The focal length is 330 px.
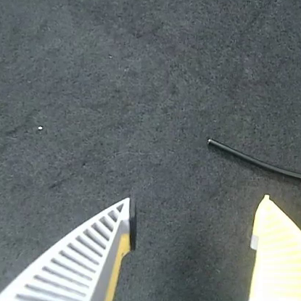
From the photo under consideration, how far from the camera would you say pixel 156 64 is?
0.21 meters

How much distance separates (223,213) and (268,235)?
7.3 cm

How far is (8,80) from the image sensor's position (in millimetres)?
197

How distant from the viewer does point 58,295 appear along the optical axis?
8.0 cm

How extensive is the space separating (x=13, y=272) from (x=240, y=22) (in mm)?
204

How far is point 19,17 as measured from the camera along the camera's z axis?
8.34 inches

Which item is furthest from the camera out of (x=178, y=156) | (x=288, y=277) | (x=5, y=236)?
(x=178, y=156)

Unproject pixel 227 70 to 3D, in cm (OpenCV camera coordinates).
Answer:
(4.9, -5.1, 21.1)

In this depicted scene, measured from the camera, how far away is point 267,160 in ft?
0.63

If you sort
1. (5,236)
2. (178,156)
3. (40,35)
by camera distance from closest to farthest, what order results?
(5,236) → (178,156) → (40,35)

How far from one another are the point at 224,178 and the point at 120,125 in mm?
67

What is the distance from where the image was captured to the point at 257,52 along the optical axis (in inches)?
8.56

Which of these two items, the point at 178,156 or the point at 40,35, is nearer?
the point at 178,156

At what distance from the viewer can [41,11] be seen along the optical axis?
0.706 ft

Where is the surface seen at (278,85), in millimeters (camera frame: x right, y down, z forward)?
(81, -41, 210)

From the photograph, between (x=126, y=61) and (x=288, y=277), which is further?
(x=126, y=61)

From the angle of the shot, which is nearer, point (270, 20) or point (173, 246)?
point (173, 246)

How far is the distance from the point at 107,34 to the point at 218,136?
0.10 m

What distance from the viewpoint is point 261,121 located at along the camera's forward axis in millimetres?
200

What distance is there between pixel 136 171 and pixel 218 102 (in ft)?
0.22

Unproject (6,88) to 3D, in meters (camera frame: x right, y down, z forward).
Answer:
(-0.084, -0.036, 0.194)

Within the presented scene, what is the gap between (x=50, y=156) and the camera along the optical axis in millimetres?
183

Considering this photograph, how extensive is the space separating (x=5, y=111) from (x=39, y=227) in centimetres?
7.0
